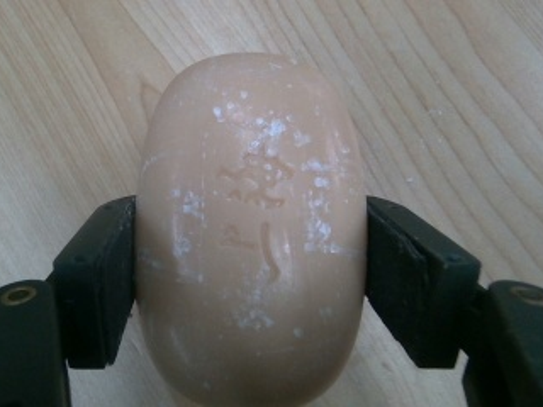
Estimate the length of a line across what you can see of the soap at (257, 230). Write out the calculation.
Real size ≈ 4.9 cm
Edge pixels: (136, 230), (365, 230)
Size in pixels = 365 - 136 = 229 px
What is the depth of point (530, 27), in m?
0.136
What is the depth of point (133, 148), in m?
0.133
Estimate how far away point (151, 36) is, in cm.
13.9
